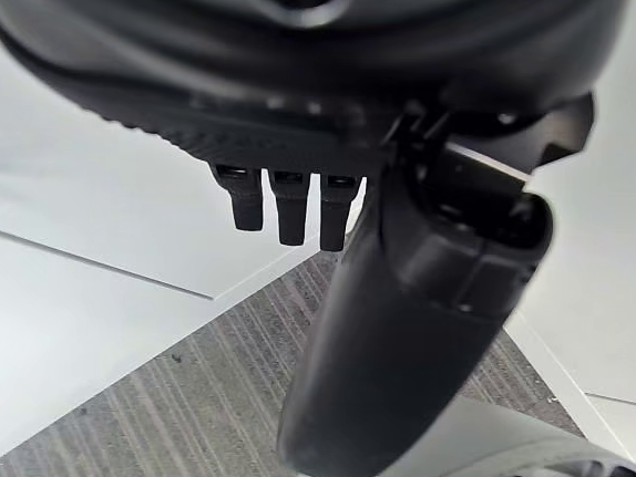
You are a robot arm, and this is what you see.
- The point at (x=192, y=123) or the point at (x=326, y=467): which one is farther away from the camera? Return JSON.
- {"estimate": "point at (x=326, y=467)"}
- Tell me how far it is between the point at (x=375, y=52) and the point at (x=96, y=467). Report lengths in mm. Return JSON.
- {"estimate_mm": 780}
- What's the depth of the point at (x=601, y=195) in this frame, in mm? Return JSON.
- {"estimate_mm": 227}
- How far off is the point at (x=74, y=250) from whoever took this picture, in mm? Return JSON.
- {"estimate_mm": 266}
